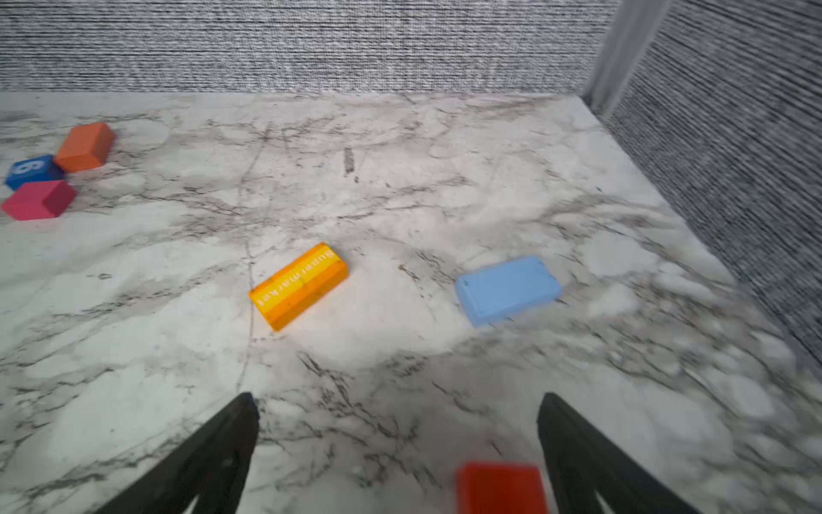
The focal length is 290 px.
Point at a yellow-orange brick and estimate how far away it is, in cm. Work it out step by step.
Location: (298, 285)
Opposite edges: (286, 265), (314, 303)
Apparent size = sqrt((314 - 286)^2 + (303 - 265)^2) = 47 px
Physical size: about 3.0 cm
Depth = focal length * physical size / apparent size = 290 * 3.0 / 47 = 18.5 cm
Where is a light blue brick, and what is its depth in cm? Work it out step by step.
Location: (507, 289)
Opposite edges: (462, 305), (549, 272)
Apparent size = sqrt((549 - 462)^2 + (305 - 272)^2) = 93 px
Physical size: about 6.1 cm
Depth = focal length * physical size / apparent size = 290 * 6.1 / 93 = 19.0 cm
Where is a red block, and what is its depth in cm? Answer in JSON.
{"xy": [499, 487], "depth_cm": 11.0}
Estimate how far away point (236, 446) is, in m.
0.08
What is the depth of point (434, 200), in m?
0.25
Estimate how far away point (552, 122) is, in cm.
33.9
